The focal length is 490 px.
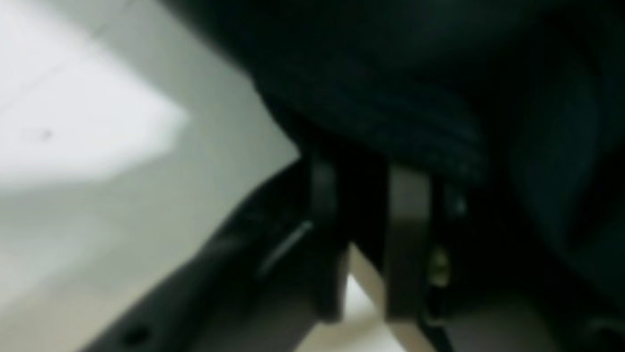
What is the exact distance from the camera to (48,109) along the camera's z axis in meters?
0.101

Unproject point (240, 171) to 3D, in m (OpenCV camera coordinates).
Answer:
(-0.015, -0.001, 0.109)

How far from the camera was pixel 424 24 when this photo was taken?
0.371ft

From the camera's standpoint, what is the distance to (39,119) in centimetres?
10.0

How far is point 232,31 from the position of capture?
0.341 feet

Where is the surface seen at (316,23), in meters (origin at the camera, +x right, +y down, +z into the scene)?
(0.001, -0.034, 0.110)

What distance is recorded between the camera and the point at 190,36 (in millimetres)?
104

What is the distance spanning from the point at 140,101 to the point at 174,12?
0.064ft

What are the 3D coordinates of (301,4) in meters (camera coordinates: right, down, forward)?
(-0.002, -0.038, 0.110)

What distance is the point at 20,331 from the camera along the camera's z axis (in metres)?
0.105

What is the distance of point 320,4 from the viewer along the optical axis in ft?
0.361

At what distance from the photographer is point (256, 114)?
0.107 meters

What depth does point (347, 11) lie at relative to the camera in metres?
0.110
